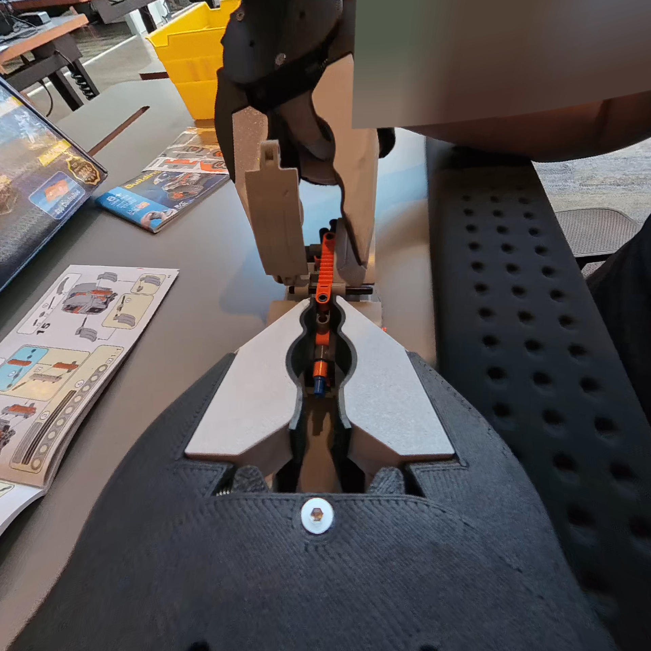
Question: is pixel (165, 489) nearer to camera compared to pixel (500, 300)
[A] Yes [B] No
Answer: [A] Yes

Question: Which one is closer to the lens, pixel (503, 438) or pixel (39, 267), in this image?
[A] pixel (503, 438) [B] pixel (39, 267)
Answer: [A] pixel (503, 438)

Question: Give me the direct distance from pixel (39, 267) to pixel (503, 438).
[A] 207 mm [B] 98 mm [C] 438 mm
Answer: [C] 438 mm

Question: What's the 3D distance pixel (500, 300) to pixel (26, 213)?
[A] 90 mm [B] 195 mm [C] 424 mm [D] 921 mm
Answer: [C] 424 mm

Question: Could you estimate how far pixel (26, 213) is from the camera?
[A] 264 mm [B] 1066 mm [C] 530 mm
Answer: [A] 264 mm

